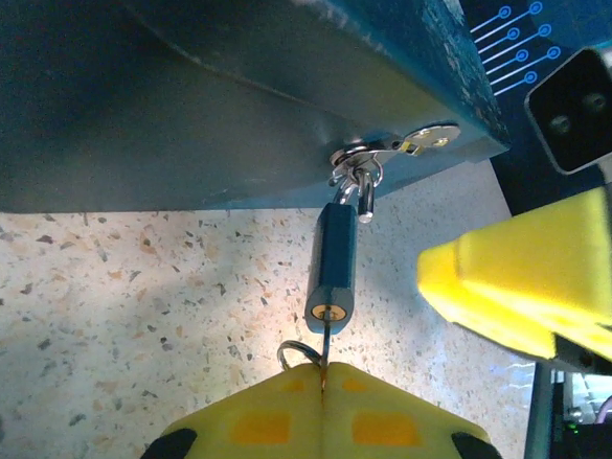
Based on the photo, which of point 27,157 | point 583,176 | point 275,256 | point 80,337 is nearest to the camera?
point 27,157

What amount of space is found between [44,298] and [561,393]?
1.656ft

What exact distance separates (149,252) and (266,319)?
0.142ft

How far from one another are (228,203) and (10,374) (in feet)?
0.218

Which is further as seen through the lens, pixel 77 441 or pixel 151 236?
pixel 151 236

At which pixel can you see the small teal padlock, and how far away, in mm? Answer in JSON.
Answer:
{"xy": [336, 261], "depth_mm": 91}

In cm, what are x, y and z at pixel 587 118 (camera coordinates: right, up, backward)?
(11.5, 4.5, -16.2)

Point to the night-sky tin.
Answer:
[244,83]

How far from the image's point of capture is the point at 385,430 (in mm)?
65

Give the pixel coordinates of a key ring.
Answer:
(292,345)

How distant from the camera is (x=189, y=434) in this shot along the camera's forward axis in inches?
2.49

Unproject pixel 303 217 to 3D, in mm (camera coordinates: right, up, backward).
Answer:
(-1, 5, -164)

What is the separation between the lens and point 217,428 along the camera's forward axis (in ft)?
0.213

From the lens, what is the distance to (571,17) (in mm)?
586

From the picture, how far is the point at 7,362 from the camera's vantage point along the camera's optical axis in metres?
0.074

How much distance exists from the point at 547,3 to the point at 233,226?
69.4 centimetres

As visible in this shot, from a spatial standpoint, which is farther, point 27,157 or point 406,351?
point 406,351

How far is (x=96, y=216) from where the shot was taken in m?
0.096

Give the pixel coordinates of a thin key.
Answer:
[324, 349]

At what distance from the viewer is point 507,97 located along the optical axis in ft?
2.121

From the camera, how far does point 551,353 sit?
0.149 metres
